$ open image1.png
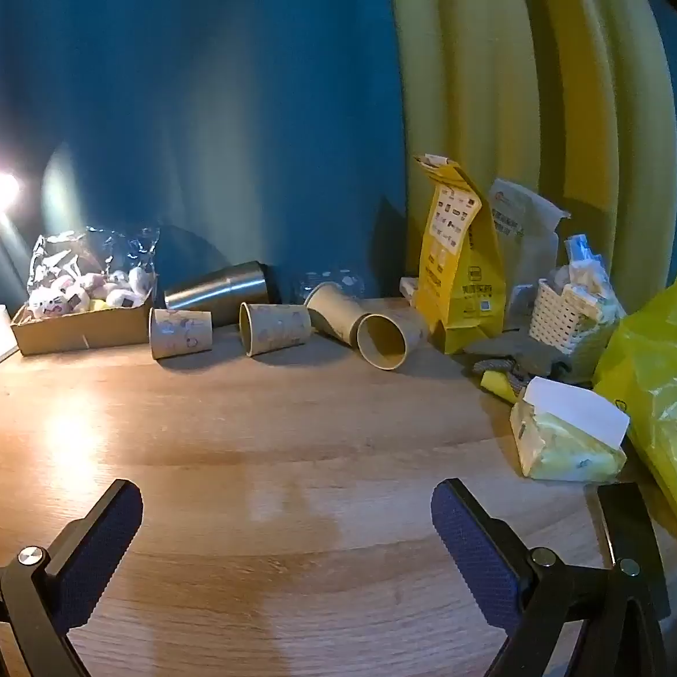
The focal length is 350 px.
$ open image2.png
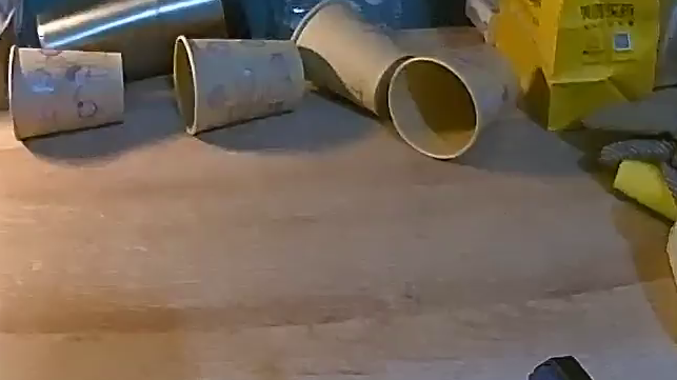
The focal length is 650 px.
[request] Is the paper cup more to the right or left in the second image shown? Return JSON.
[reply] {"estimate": "left"}
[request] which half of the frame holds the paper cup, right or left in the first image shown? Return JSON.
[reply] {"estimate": "left"}
